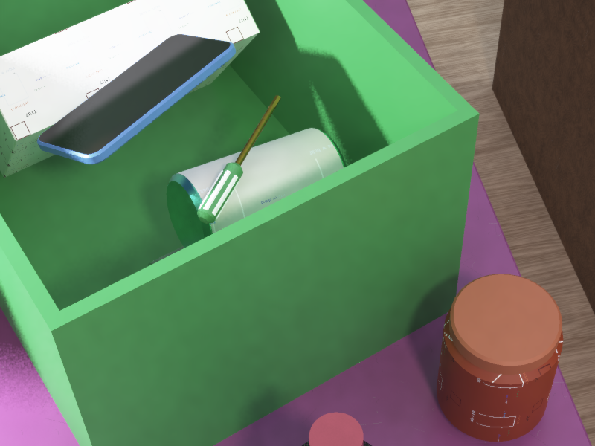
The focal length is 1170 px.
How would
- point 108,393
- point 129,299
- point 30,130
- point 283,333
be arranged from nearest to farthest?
point 129,299 → point 108,393 → point 283,333 → point 30,130

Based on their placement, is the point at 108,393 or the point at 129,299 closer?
the point at 129,299

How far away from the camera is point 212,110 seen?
105.5 cm

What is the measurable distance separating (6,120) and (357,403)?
0.331 metres

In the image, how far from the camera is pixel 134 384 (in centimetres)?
73.5

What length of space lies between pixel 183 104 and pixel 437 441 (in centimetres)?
40.0

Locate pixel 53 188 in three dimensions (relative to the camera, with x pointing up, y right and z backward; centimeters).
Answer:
(3.0, -21.0, -100.3)

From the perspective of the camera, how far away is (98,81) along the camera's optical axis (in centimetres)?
87.1

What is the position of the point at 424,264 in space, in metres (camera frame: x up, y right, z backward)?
(-0.030, 0.091, -0.839)

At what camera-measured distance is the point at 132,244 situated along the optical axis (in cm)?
96.2

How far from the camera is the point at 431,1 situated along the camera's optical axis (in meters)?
2.223

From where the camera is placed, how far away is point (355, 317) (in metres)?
0.836

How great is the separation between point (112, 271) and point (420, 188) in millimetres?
299

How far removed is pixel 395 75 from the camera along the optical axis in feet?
2.628

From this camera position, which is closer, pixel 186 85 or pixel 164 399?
pixel 164 399

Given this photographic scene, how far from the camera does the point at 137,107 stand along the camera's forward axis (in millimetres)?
810

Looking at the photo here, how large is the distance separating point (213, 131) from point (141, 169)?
7.5cm
